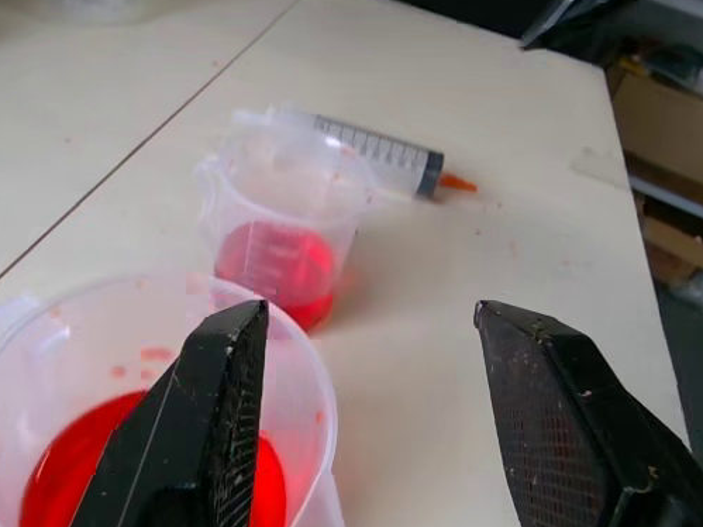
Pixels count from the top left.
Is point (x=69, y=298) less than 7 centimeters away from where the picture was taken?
No

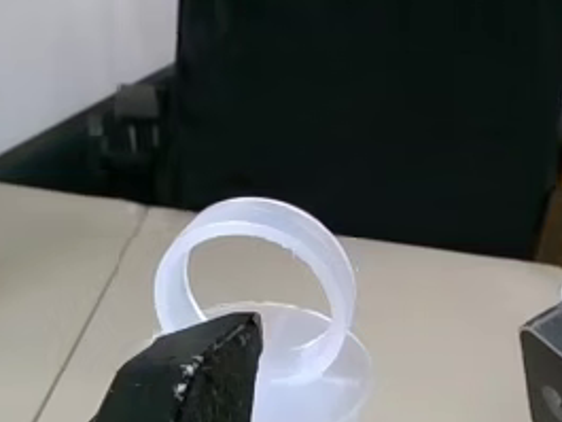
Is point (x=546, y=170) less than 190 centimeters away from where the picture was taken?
Yes

